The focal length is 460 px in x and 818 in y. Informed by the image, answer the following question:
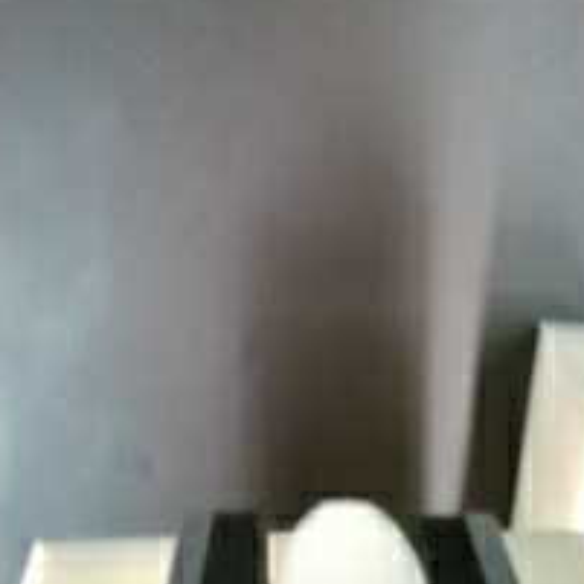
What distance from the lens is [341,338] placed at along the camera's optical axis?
11.8 cm

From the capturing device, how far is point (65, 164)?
10.6cm

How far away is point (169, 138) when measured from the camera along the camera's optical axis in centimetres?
10.5

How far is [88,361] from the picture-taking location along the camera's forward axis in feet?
0.386

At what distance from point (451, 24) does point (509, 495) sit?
0.252ft

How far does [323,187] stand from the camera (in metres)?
0.108

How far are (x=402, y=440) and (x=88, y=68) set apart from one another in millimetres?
93

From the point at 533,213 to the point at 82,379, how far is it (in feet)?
0.376

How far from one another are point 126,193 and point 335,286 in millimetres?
51

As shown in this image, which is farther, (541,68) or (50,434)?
(50,434)

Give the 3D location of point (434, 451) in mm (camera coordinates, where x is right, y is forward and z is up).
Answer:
(39, 126, -25)

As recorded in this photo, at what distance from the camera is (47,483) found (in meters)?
0.125

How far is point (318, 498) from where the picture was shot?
129 millimetres

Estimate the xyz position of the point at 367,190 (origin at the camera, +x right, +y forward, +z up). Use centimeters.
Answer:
(1.8, 10.8, 1.4)

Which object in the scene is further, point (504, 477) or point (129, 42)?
point (504, 477)

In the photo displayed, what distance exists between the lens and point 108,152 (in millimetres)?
105

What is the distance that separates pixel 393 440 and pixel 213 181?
0.062 metres

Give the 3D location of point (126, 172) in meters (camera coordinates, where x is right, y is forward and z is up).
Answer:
(-0.038, 0.106, 0.015)

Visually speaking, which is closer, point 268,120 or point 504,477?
point 268,120

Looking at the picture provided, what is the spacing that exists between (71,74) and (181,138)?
0.024 metres

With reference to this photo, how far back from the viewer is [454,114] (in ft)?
0.343
